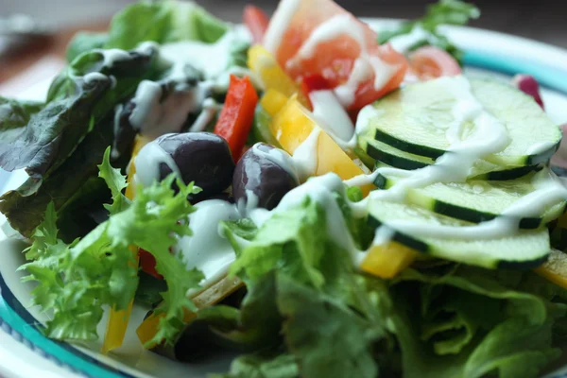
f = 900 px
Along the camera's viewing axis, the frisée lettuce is 0.20 m out.
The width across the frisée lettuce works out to 0.04 m.
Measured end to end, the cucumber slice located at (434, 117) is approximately 0.05 m.
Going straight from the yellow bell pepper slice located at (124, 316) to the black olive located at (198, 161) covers 0.04 m.
